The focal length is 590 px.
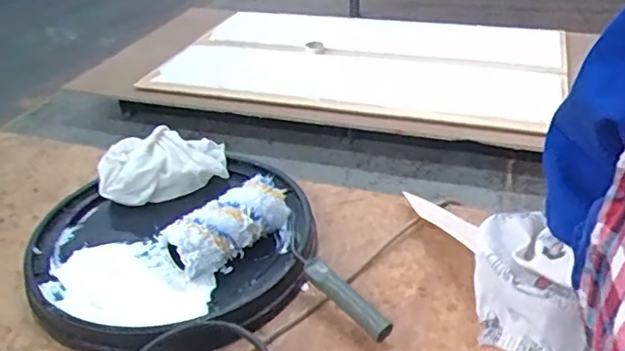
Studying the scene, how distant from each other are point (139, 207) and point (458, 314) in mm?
392

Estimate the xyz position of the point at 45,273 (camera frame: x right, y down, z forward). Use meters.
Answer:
(-0.278, 0.102, 0.615)

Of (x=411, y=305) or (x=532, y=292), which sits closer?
(x=532, y=292)

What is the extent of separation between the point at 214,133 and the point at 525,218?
2158 mm

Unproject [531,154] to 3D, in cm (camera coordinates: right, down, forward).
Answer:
(80.8, -7.6, 218.3)

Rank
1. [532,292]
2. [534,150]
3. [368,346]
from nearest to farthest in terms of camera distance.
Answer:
[532,292]
[368,346]
[534,150]

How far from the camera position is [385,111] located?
2.159 metres

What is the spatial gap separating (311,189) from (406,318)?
24.1 cm

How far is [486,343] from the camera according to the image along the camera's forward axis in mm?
329

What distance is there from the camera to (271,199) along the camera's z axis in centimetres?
64.3

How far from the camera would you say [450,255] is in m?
0.668

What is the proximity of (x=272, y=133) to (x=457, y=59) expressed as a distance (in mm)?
903

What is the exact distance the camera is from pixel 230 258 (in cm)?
62.5

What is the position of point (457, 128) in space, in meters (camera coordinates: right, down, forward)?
(0.528, -0.171, 2.154)

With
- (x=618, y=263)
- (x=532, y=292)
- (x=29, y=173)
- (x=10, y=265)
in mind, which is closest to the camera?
(x=618, y=263)

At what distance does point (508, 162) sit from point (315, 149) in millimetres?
746

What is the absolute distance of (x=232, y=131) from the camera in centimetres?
244.6

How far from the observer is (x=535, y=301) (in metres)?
0.298

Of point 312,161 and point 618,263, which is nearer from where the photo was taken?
point 618,263

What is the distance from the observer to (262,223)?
0.638 m

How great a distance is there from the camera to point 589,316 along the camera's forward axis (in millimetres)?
245

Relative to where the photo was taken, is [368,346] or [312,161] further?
[312,161]

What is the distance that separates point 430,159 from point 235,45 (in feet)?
3.607
